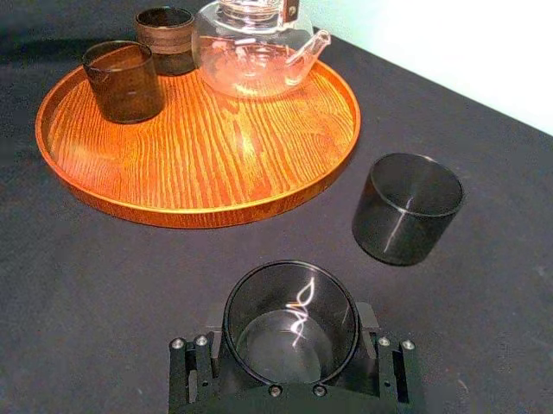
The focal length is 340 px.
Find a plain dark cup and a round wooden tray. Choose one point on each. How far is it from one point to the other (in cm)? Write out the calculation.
Plain dark cup: pixel (123, 79), depth ~ 31.5 cm
Round wooden tray: pixel (216, 147), depth ~ 33.4 cm
Offset across the image ~ 10.3 cm
Depth offset = 33.4 - 31.5 = 1.9 cm
Total distance = sqrt(offset across the image**2 + depth offset**2) = sqrt(10.3**2 + 1.9**2) = 10.5 cm
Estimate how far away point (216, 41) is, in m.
0.360
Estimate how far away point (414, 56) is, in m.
0.469
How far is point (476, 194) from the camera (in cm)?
31.3
